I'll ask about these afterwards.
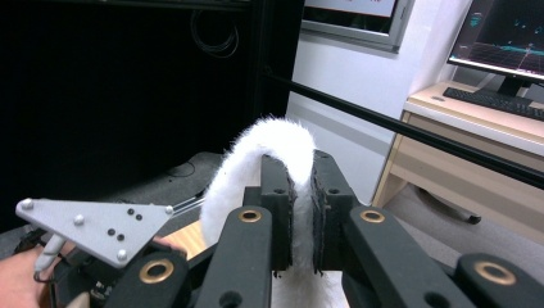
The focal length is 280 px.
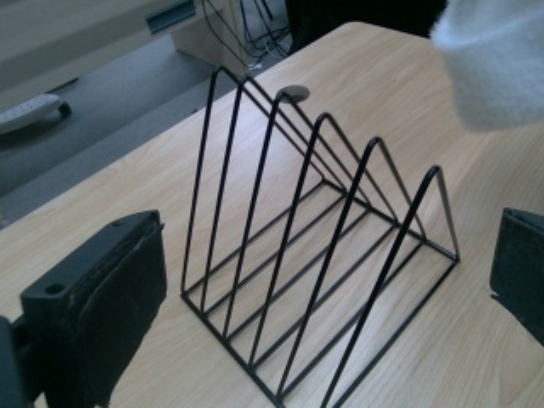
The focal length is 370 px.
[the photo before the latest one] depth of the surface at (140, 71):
133 centimeters
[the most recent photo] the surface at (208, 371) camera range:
29 centimeters
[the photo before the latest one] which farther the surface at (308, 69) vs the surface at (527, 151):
The surface at (308, 69)
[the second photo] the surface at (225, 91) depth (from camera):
170 centimeters
